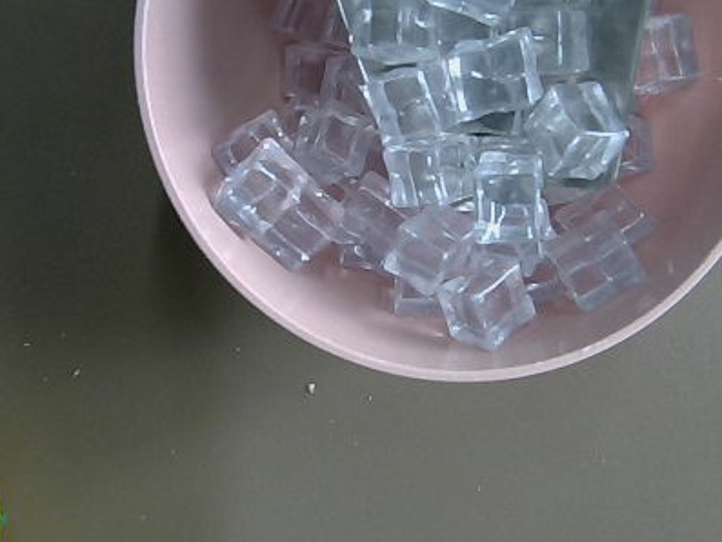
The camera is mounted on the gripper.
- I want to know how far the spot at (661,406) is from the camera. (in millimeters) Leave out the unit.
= 369
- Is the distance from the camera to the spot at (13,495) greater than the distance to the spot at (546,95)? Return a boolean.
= true
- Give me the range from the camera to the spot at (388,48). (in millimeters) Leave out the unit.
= 264
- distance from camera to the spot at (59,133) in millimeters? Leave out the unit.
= 344
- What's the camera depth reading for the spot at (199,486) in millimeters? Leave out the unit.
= 363
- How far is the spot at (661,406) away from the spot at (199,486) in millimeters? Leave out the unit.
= 202
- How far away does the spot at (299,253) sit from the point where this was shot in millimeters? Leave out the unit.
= 296
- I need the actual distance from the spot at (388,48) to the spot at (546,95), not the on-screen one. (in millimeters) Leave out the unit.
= 52
